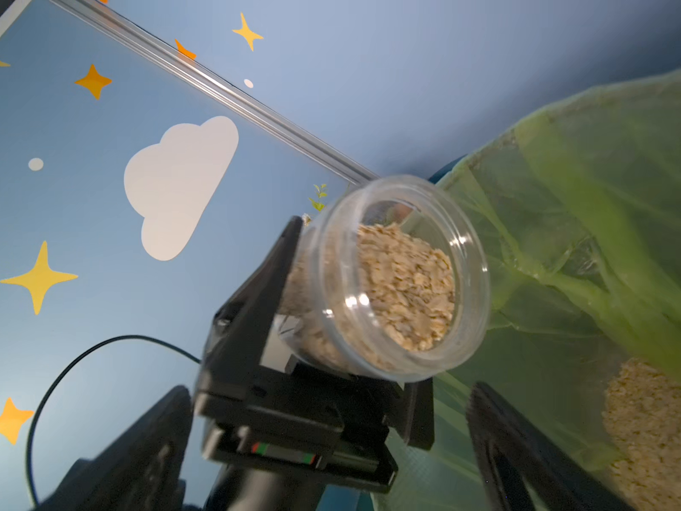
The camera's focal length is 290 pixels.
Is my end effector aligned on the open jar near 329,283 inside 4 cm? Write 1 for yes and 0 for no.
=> 1
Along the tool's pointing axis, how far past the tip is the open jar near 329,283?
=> approx. 1.1 in
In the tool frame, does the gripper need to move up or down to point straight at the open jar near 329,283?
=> up
